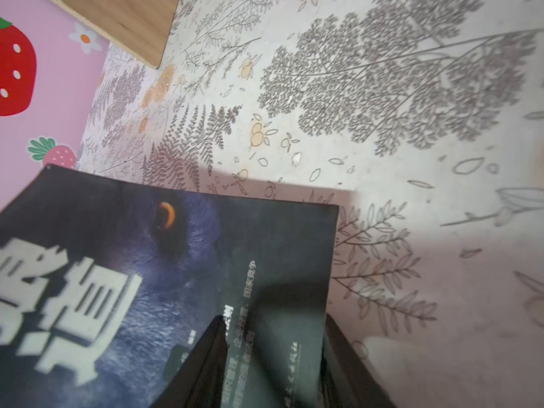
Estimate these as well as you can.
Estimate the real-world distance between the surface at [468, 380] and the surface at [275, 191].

Approx. 10.1 cm

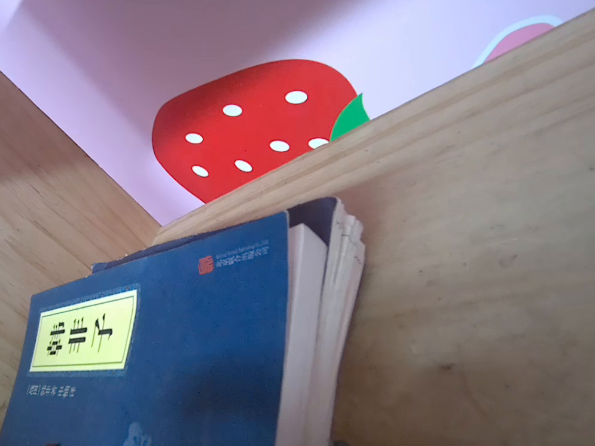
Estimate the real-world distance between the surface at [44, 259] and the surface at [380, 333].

Approx. 21.1 cm

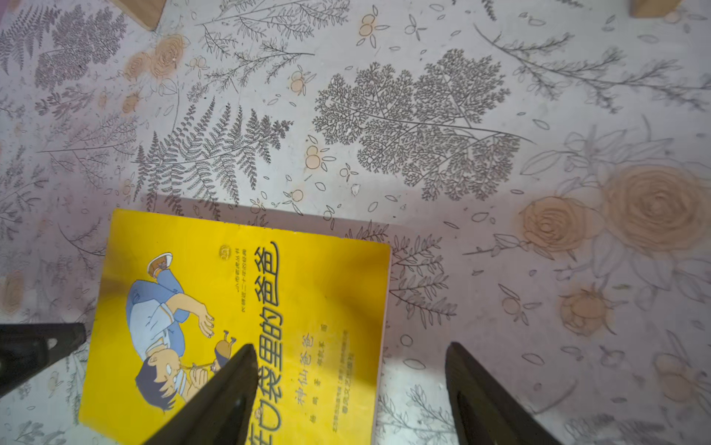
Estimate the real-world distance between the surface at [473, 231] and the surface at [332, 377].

Approx. 10.5 cm

